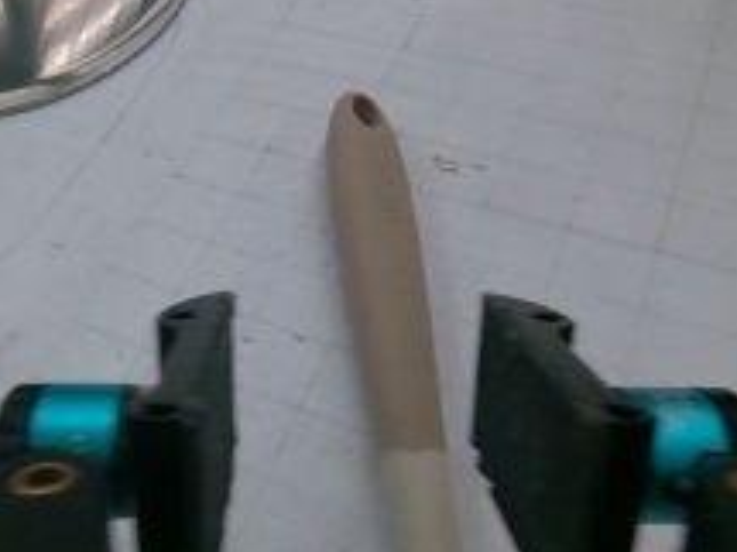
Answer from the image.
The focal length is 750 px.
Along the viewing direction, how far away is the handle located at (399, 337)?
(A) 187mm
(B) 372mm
A
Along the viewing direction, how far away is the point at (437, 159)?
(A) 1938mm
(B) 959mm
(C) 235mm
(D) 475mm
C
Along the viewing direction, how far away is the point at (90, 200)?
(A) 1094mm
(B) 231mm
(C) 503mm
B
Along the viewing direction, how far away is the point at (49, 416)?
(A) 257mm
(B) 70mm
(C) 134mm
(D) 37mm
B
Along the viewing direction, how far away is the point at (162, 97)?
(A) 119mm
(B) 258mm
B
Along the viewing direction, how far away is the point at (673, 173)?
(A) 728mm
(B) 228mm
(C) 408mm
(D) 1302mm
B
